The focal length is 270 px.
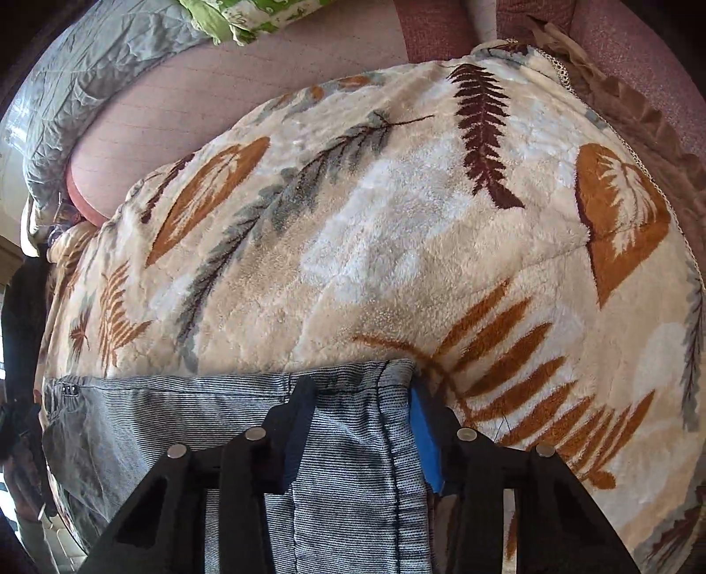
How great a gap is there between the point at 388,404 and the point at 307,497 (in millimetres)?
61

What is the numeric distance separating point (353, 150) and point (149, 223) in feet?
0.84

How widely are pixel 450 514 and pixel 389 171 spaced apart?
7.95 inches

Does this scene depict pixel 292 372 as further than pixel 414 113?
No

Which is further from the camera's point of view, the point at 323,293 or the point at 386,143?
the point at 386,143

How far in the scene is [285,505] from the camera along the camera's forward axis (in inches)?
4.13

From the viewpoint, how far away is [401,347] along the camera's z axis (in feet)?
0.42

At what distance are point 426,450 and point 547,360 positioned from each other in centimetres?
8.1

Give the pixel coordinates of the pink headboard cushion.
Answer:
(199, 102)

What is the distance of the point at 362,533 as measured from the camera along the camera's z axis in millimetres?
93

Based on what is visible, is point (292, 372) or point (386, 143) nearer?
point (292, 372)

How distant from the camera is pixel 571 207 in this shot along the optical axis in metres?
0.12

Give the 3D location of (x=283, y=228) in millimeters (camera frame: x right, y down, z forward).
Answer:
(-48, -55, 169)

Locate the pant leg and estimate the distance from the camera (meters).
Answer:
(353, 398), 0.116 meters

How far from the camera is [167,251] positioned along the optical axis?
210 millimetres

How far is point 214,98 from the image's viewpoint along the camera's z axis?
0.786ft

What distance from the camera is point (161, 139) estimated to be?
267mm

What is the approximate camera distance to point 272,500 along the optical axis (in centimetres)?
10.8

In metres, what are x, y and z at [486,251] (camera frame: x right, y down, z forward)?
(0.069, -0.032, 0.131)
